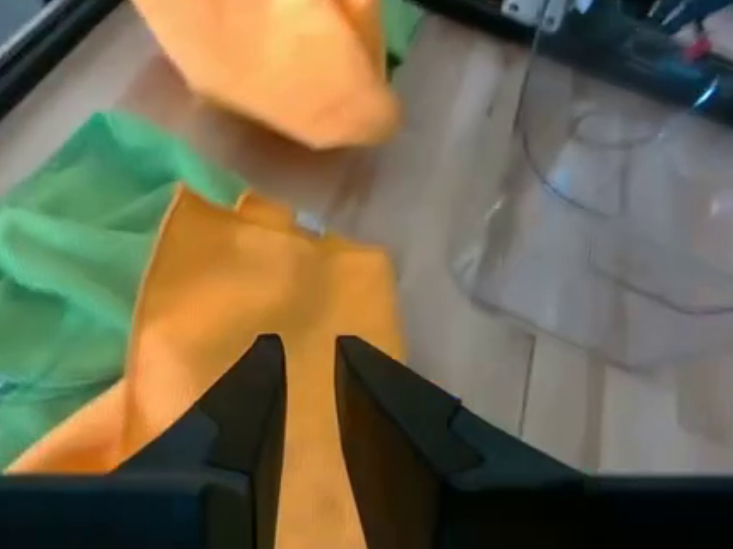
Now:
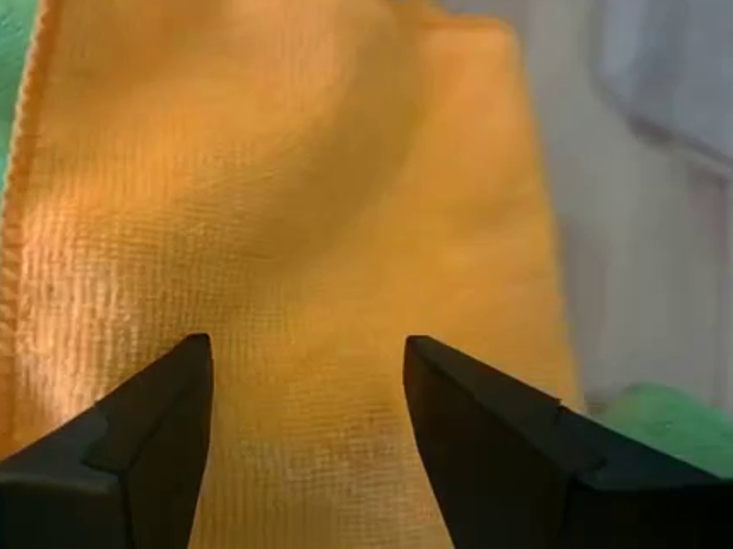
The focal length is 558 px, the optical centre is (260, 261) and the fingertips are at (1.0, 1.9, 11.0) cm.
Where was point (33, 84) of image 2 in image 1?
[148, 277]
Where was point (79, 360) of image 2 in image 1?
[166, 401]
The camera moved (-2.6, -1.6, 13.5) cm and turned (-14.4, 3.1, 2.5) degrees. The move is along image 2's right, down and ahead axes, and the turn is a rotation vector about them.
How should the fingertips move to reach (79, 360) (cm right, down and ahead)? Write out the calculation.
In image 1: (166, 401)
Lens distortion: small
Corrected for the turn = (166, 401) rotated by (14.4, -3.1, -2.5) degrees = (141, 263)
Shift in y = 263 - 360 = -97 px
Pixels from centre = 263 - 261 = 2 px
Depth = (focal length · move down - pixels from centre · move ahead) / shift = (558 · (-1.6) - 2 · 13.5) / (-97) = (-892.8 - 27) / (-97) = -919.8 / (-97) = 9.5 cm
Right of the camera = (x - centre x) · depth / focal length = (79 - 260) · 9.5 / 558 = -3.1 cm
Down from the camera = (y - centre y) · depth / focal length = (360 - 261) · 9.5 / 558 = 1.7 cm
Offset = (right, down, depth) - fingertips = (-3.1, 1.7, 9.5) - (1.0, 1.9, 11.0) = (-4.1, -0.2, -1.5) cm
Between the fingers? maybe
